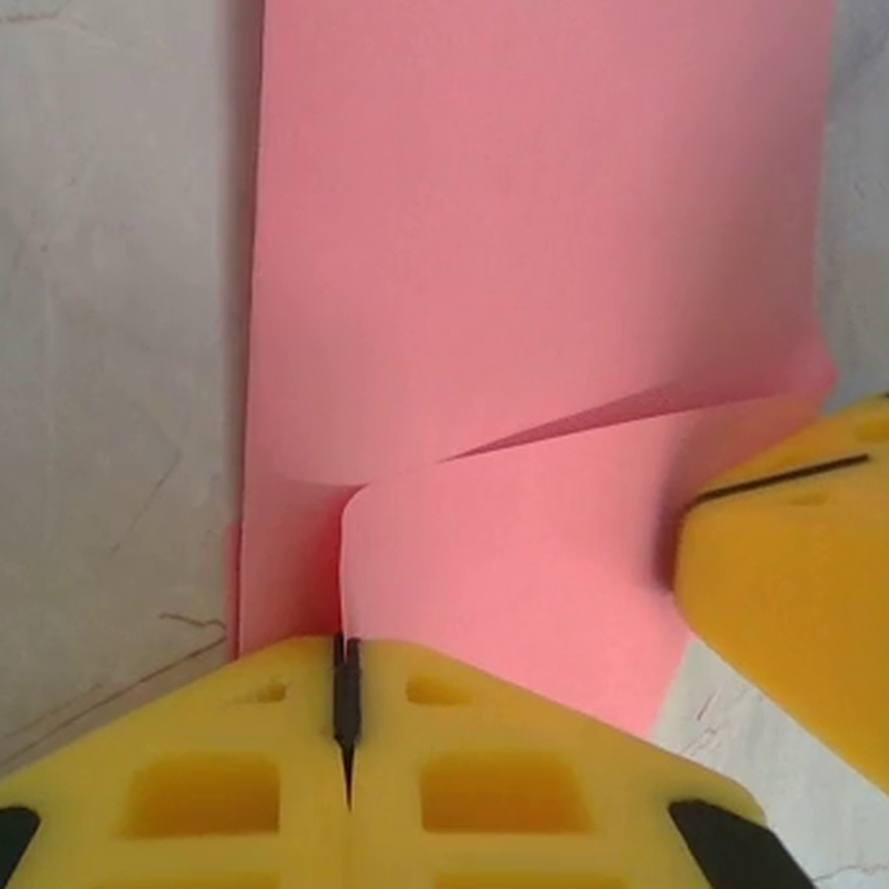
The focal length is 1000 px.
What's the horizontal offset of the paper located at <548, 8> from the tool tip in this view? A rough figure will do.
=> 0.02 m to the right.
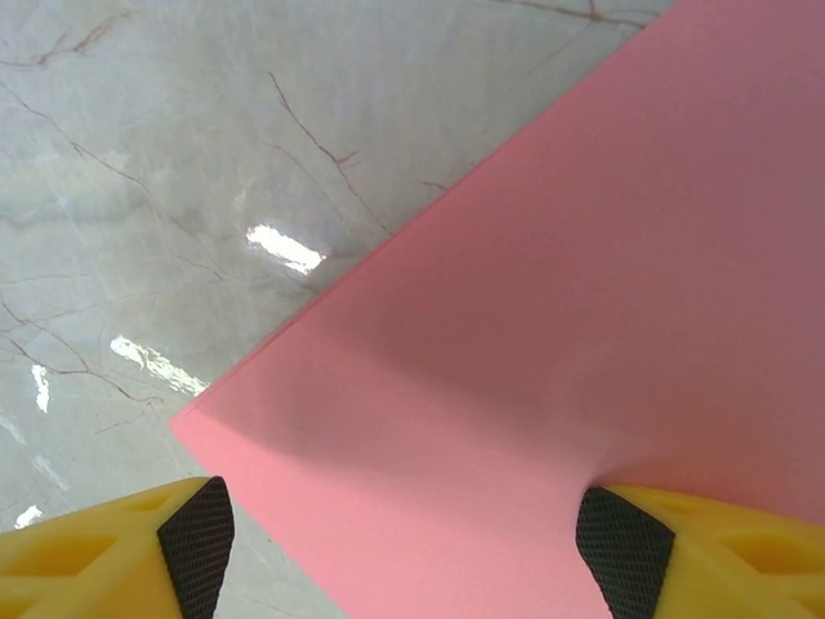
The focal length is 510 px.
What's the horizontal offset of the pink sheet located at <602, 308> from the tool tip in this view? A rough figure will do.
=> 0.03 m to the right.
